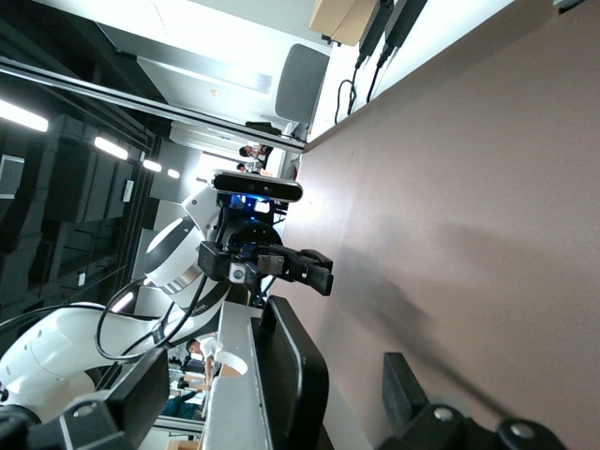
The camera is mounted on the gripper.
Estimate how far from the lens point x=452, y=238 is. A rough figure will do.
Approximately 0.33m.

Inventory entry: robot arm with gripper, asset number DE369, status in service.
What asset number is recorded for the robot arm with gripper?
DE369

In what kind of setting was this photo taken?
The photo was taken in an indoor workspace with robotic equipment.

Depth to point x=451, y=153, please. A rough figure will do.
Looks like 0.37m.

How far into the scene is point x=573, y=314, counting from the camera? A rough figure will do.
The camera is 0.20m from point x=573, y=314.

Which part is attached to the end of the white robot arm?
A black gripper

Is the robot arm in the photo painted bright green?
No, the robot arm is mainly white.

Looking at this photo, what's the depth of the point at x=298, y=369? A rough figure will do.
Depth: 0.18m.

